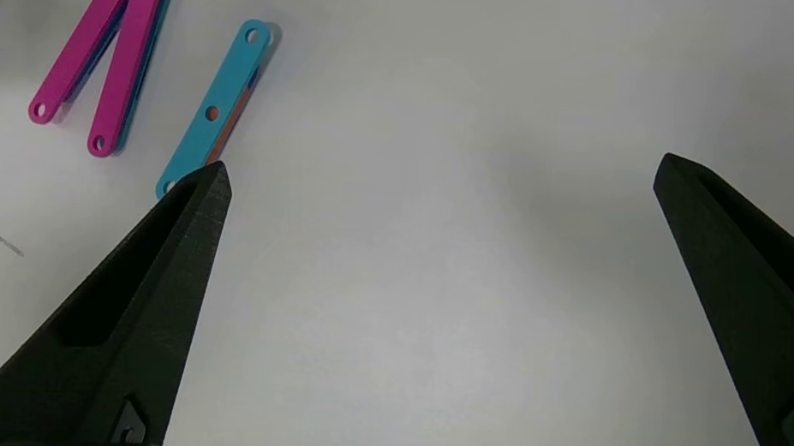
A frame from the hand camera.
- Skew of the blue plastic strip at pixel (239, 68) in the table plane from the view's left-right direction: 60°
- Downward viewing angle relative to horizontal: 72°
